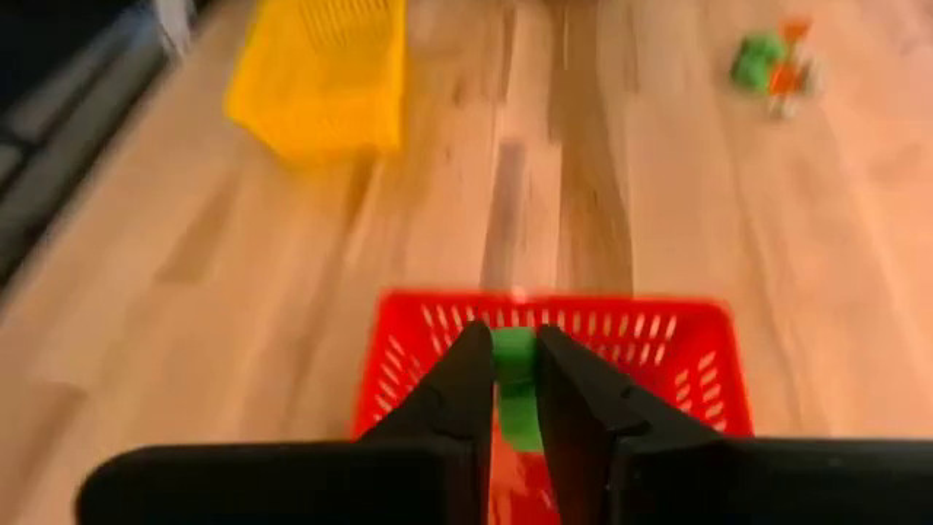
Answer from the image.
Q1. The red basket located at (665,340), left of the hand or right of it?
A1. right

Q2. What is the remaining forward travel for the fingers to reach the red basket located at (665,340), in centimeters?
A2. 9.5cm

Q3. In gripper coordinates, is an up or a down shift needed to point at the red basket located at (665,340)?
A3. down

